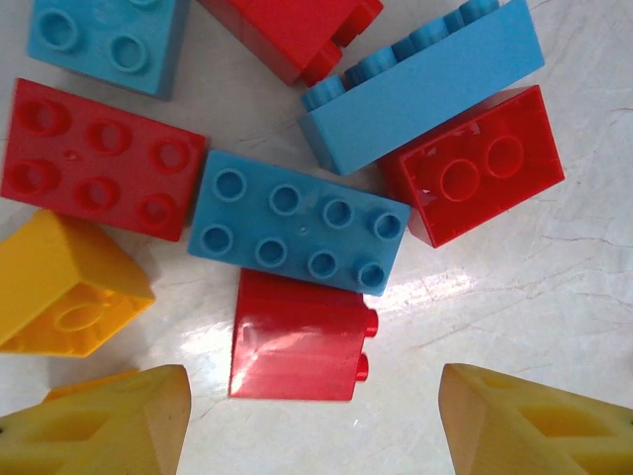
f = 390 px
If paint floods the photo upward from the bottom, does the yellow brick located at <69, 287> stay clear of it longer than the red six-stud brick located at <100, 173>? no
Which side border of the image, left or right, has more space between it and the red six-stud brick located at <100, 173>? right
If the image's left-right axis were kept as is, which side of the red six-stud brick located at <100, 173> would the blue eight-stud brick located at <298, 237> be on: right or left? right
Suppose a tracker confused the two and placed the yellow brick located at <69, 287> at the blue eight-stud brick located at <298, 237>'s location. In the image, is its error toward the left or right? right
